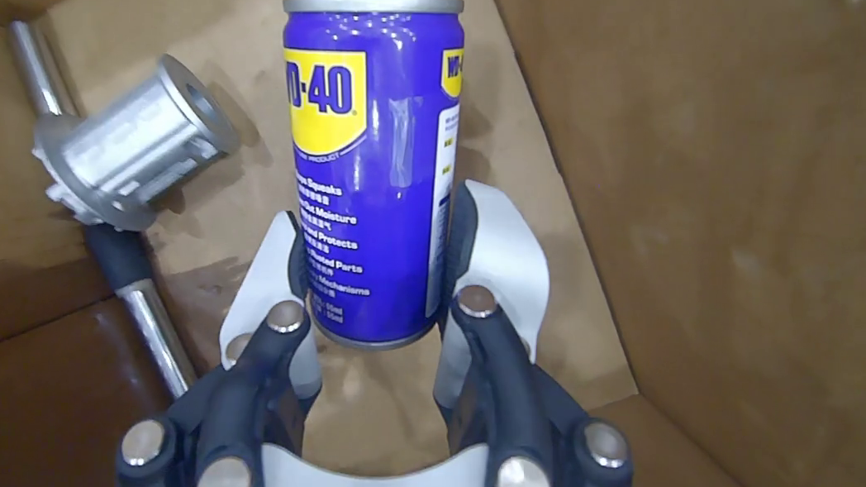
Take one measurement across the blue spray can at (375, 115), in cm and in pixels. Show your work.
True size ≈ 3.9 cm
Edge pixels: (291, 115), (459, 115)
Apparent size = 459 - 291 = 168 px
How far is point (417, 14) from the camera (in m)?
0.081
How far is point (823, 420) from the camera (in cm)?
7.8
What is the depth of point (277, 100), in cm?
18.6
